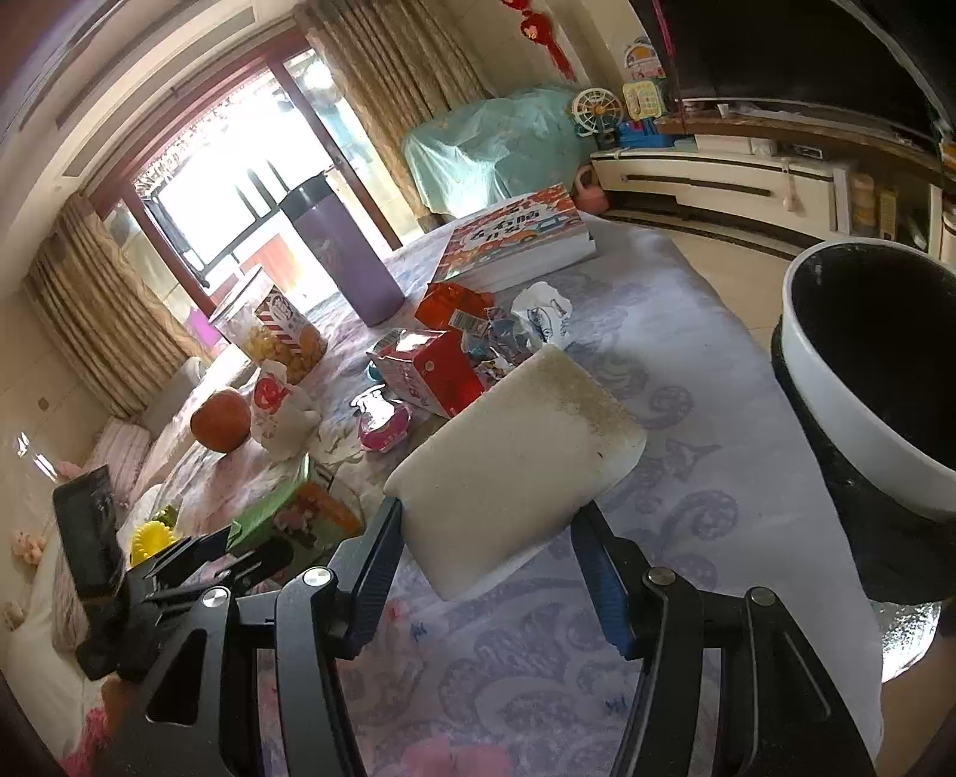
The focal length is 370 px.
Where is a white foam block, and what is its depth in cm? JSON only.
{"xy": [509, 470], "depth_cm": 11.1}
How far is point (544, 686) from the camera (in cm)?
10.1
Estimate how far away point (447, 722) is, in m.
0.103
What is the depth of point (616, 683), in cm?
9.1
